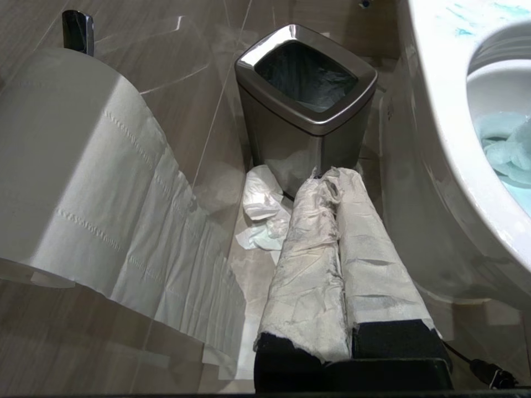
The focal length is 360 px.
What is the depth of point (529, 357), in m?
0.719
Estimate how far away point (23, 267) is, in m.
0.148
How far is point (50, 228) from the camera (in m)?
0.146
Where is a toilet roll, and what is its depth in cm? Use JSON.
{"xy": [70, 205], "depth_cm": 15.5}
